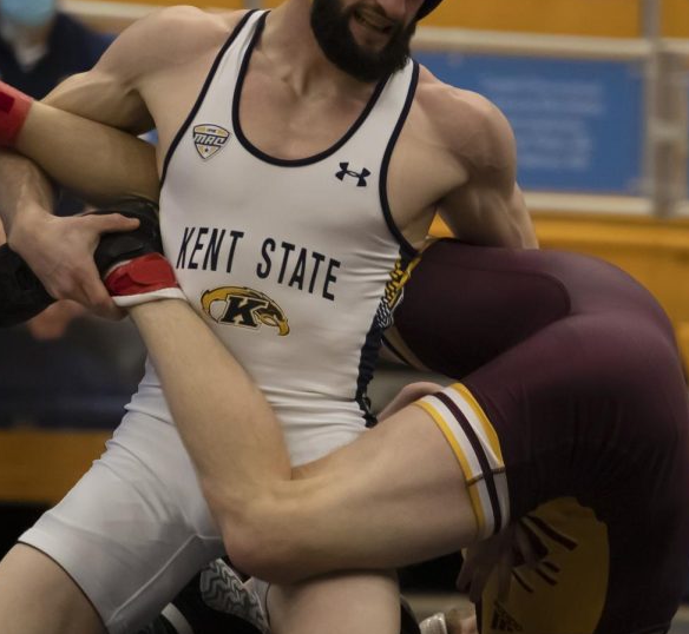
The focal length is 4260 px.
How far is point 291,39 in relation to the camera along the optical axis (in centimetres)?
649

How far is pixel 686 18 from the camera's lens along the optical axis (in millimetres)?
17891

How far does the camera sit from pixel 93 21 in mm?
12607

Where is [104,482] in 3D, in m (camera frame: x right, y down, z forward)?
(-0.35, 0.24, 6.29)

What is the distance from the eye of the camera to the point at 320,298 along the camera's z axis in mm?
6223

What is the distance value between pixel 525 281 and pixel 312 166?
39 cm

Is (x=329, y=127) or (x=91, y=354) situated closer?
(x=329, y=127)

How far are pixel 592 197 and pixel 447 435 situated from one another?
279 inches

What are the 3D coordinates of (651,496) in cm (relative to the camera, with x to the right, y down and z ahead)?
(44, 26, 610)

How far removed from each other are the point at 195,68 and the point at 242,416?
78 centimetres

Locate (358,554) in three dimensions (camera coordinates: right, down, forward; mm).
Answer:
(19, 325, 5822)

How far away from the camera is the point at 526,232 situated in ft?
21.9

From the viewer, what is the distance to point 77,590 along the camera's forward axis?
6063mm

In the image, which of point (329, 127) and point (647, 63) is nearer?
point (329, 127)

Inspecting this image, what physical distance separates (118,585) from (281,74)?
0.85 metres

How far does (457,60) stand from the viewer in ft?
41.5

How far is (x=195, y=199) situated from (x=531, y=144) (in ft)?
21.4

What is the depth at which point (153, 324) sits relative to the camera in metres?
6.14

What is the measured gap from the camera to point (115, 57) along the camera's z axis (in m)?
6.69

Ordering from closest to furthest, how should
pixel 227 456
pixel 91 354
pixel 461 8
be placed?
pixel 227 456
pixel 91 354
pixel 461 8

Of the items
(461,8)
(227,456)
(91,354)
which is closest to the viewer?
(227,456)

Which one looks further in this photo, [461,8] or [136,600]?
[461,8]

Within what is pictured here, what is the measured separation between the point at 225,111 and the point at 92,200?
454mm
